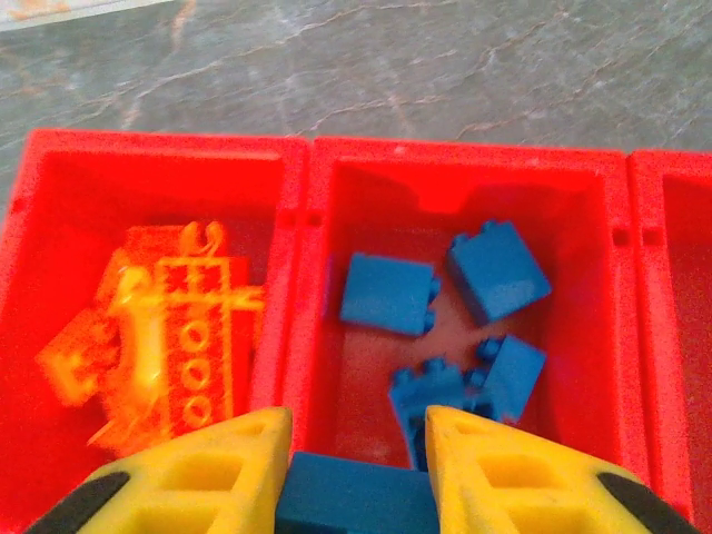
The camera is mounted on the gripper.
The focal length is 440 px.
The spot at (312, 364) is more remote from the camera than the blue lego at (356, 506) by 7 centimeters.
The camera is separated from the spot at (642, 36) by 26 centimeters.
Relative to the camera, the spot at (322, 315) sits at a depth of 16 centimeters.
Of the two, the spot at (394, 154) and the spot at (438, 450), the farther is the spot at (394, 154).
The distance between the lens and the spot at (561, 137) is 25 centimeters.
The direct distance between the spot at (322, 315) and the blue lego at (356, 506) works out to 8 centimeters.
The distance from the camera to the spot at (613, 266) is 15 centimeters.
